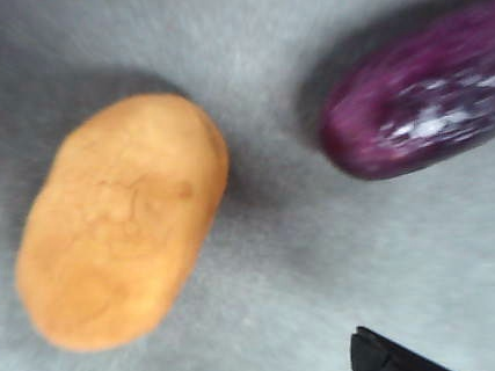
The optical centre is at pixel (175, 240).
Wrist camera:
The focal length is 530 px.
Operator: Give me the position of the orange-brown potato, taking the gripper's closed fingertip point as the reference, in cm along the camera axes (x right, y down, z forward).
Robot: (-1.5, -3.7, 2.3)
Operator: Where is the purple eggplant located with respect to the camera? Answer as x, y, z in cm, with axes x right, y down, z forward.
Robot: (7.7, -4.4, 14.7)
